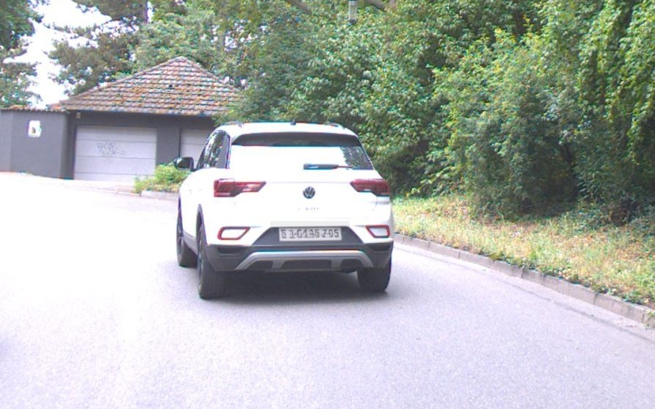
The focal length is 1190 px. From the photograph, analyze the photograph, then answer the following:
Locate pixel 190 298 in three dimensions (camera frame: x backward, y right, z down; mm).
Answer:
(-11396, -1258, 825)

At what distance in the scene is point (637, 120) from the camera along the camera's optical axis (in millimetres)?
11848

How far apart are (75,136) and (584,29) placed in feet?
92.6

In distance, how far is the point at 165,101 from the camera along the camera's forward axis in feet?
129

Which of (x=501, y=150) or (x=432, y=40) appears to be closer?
(x=501, y=150)

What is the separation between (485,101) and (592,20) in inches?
245

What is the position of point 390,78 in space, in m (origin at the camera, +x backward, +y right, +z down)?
(-20.37, 1.08, -2.05)

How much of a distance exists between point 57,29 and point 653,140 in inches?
1593

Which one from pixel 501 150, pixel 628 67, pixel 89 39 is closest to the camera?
pixel 628 67

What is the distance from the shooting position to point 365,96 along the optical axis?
69.4 feet

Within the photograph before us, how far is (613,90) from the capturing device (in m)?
12.4

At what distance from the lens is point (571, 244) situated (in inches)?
524

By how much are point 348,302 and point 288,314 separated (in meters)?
0.87

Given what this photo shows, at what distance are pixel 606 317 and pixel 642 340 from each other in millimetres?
1154

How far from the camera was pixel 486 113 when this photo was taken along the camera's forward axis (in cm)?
1897

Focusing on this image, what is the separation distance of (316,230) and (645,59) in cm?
380

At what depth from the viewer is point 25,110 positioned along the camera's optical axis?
1493 inches

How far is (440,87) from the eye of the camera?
19218 mm

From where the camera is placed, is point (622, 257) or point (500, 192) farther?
point (500, 192)

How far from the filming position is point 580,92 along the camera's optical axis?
13690mm

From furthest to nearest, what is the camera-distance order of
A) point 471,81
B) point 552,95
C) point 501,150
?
1. point 471,81
2. point 501,150
3. point 552,95

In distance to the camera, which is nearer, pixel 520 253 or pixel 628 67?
pixel 628 67

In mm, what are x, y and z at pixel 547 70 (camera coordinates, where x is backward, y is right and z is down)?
(-13479, 2532, -1466)
